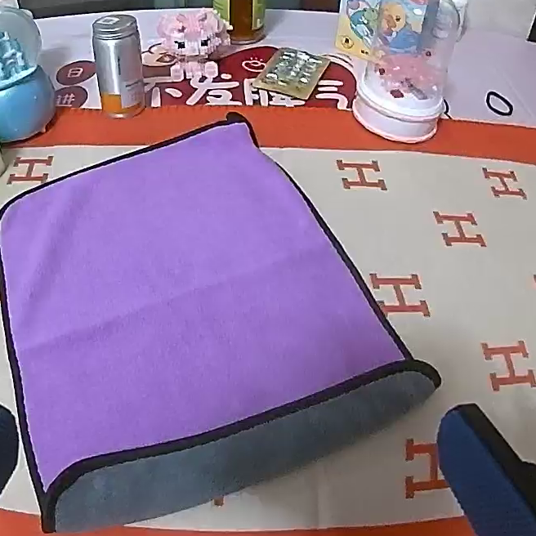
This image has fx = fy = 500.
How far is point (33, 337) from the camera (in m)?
0.377
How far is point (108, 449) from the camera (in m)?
0.324
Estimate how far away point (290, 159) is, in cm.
50.9
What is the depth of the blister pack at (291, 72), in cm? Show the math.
Actual size ≈ 7.3 cm
Edge pixels: (265, 65), (320, 80)
Apparent size = sqrt((320 - 265)^2 + (80 - 65)^2) = 57 px
Distance from the camera = focal length * actual size / apparent size = 500 * 7.3 / 57 = 64.0 cm
